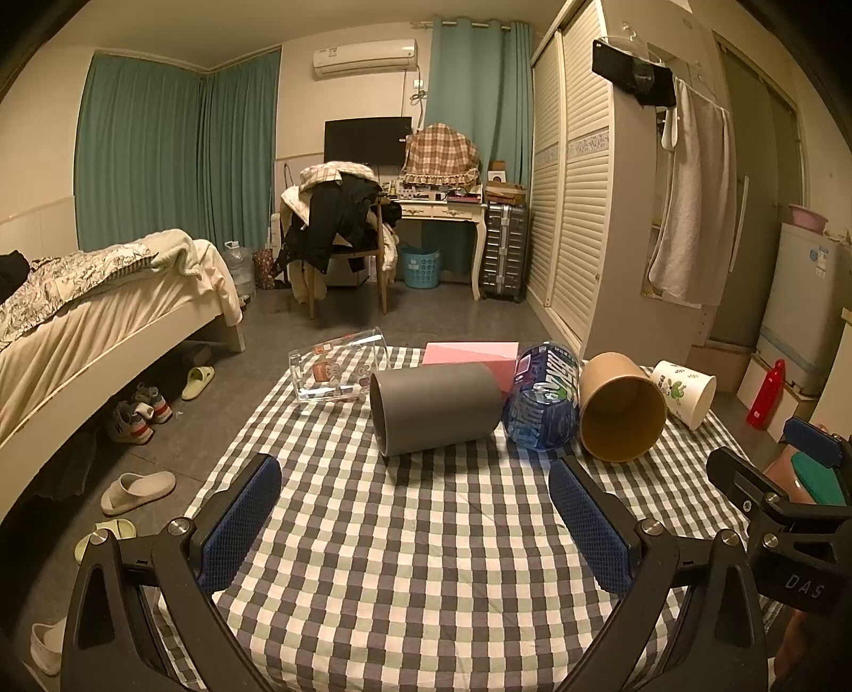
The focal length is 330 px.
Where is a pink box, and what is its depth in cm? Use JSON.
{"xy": [498, 354], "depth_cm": 31.5}
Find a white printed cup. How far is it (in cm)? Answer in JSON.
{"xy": [687, 390], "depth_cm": 27.8}
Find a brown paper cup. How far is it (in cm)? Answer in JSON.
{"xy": [622, 409], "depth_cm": 30.2}
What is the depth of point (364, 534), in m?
0.199
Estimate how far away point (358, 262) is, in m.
2.271
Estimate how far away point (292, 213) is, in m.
1.634
